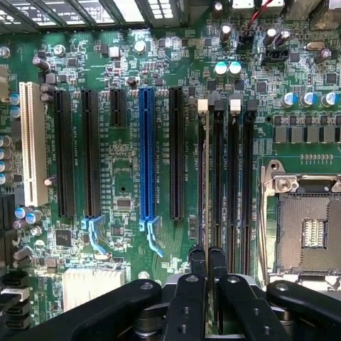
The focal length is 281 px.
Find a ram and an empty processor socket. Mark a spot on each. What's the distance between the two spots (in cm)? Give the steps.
Ram: pixel (204, 178), depth ≈ 19.7 cm
Empty processor socket: pixel (314, 230), depth ≈ 19.4 cm
Gap in the image plane ≈ 8.5 cm
Depth gap = 19.7 - 19.4 = 0.3 cm
Total distance = sqrt(gap in the image plane^2 + depth gap^2) = sqrt(8.5^2 + 0.3^2) = 8.5 cm
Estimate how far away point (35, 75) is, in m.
0.201
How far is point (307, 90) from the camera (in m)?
0.188
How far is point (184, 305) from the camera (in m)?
0.088
